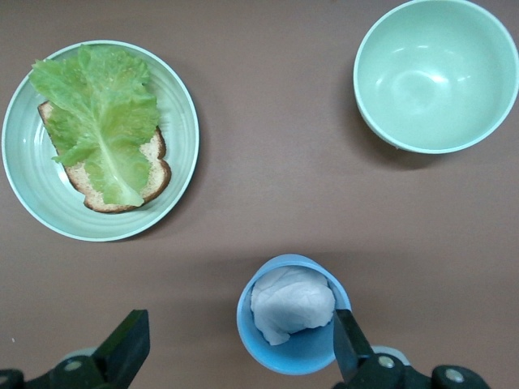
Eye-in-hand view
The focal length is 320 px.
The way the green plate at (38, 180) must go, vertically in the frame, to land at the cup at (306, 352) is down.
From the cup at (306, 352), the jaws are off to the left as seen in the photo.
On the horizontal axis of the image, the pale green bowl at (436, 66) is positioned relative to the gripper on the right.
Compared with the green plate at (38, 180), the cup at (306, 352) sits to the right in the photo.
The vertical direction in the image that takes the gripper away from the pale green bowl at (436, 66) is down.
